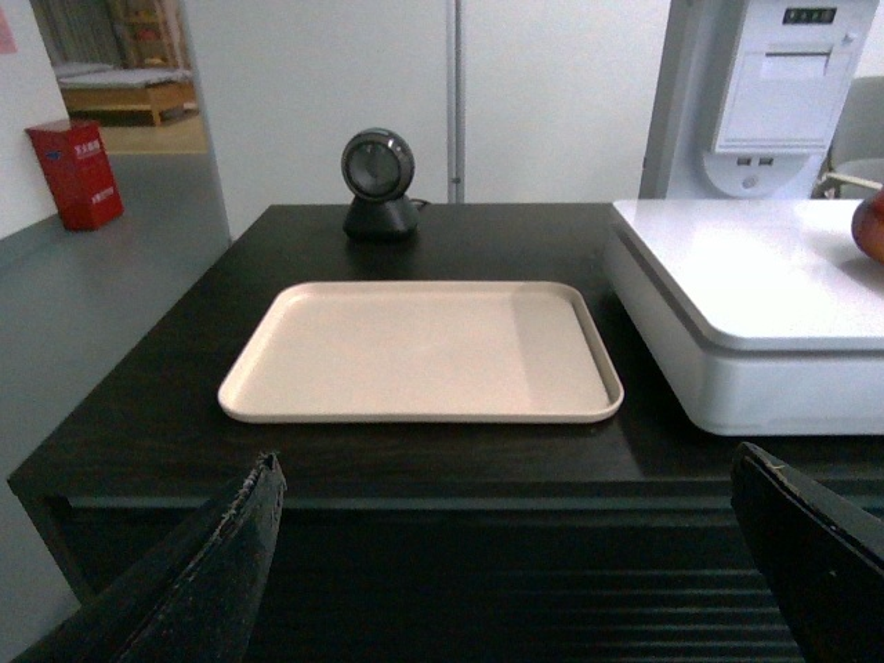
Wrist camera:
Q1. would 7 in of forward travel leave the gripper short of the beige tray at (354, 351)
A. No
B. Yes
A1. B

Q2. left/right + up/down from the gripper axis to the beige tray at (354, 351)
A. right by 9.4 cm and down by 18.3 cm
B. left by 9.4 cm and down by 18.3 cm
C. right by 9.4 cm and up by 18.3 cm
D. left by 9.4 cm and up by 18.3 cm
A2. B

